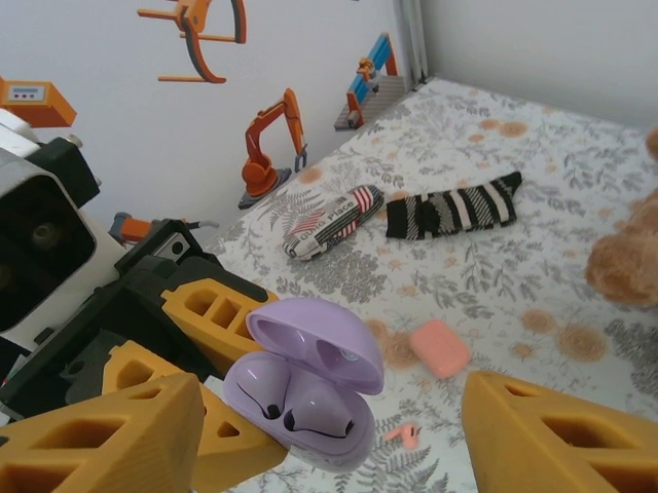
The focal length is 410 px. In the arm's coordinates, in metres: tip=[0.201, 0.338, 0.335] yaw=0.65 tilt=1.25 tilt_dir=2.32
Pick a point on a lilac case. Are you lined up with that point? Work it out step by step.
Lilac case: pixel (323, 343)
Spot straight below the gripper: (360, 432)
Error right in the picture ≈ -0.007 m
Error up in the picture ≈ 0.023 m
Picture right, in the arm's axes = (cos(yaw), sin(yaw)) = (cos(0.65), sin(0.65)) = (0.796, 0.605)
Picture up, in the arm's axes = (-sin(yaw), cos(yaw)) = (-0.605, 0.796)
Move = error right * picture right + error up * picture up = -0.007 * (0.796, 0.605) + 0.023 * (-0.605, 0.796) = (-0.019, 0.014) m
Goal = tip + move = (0.201, 0.338) + (-0.019, 0.014) = (0.182, 0.352) m
Distance to move = sqrt((-0.019)^2 + 0.014^2) = 0.024 m
Lined up (within 0.02 m)? 0.024 >= 0.02, so no
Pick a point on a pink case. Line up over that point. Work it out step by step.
Pink case: pixel (439, 348)
Spot straight below the gripper: (360, 432)
Error right in the picture ≈ 0.024 m
Error up in the picture ≈ 0.170 m
Picture right, in the arm's axes = (cos(yaw), sin(yaw)) = (cos(0.65), sin(0.65)) = (0.796, 0.605)
Picture up, in the arm's axes = (-sin(yaw), cos(yaw)) = (-0.605, 0.796)
Move = error right * picture right + error up * picture up = 0.024 * (0.796, 0.605) + 0.170 * (-0.605, 0.796) = (-0.084, 0.150) m
Goal = tip + move = (0.201, 0.338) + (-0.084, 0.150) = (0.117, 0.488) m
Distance to move = sqrt((-0.084)^2 + 0.150^2) = 0.172 m
Lined up already (within 0.02 m)? 0.172 >= 0.02, so no
